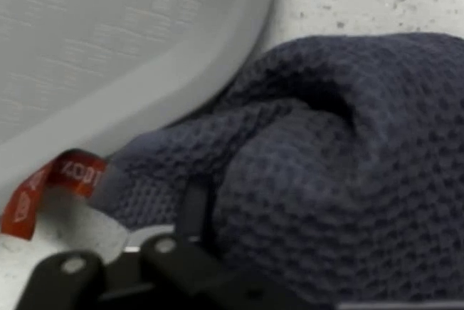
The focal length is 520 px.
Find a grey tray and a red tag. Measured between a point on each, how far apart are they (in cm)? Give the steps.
Grey tray: at (9, 25), depth ~ 17.3 cm
Red tag: at (76, 172), depth ~ 16.9 cm
Offset across the image ~ 5.4 cm
Depth offset = 17.3 - 16.9 = 0.4 cm
Total distance = sqrt(offset across the image**2 + depth offset**2) = sqrt(5.4**2 + 0.4**2) = 5.4 cm
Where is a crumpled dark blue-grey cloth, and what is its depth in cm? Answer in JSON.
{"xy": [422, 117], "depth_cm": 13.6}
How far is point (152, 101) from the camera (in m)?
0.17
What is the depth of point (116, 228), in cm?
19.4
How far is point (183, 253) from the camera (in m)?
0.11
